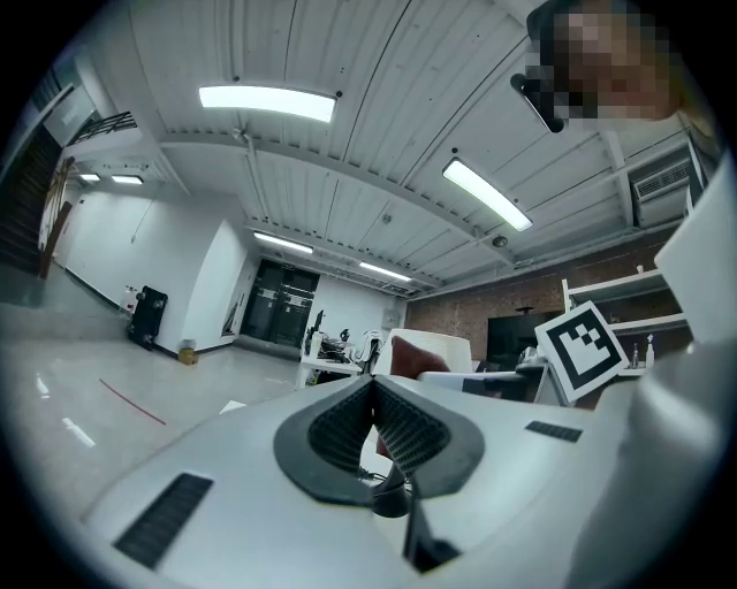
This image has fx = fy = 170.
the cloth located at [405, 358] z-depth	0.6 feet
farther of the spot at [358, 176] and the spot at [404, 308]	the spot at [404, 308]
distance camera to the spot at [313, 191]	7.4 feet
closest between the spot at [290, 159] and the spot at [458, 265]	the spot at [290, 159]
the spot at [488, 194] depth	4.3 feet
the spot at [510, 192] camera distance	5.0 feet
